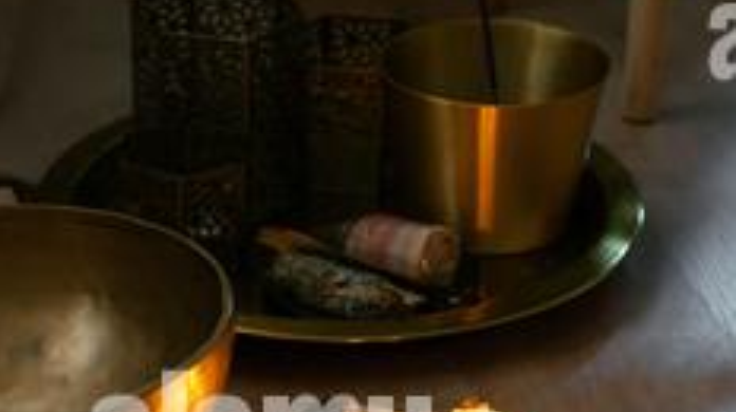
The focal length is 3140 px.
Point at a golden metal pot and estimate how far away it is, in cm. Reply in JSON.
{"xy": [483, 137], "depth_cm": 186.9}
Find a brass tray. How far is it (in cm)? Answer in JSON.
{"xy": [477, 289], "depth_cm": 186.1}
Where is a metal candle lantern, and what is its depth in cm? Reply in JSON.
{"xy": [223, 87], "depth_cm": 186.8}
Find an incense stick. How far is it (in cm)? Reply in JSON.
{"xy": [483, 4], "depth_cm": 190.3}
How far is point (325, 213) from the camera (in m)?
1.938
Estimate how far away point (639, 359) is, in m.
1.833
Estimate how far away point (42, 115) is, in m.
2.099
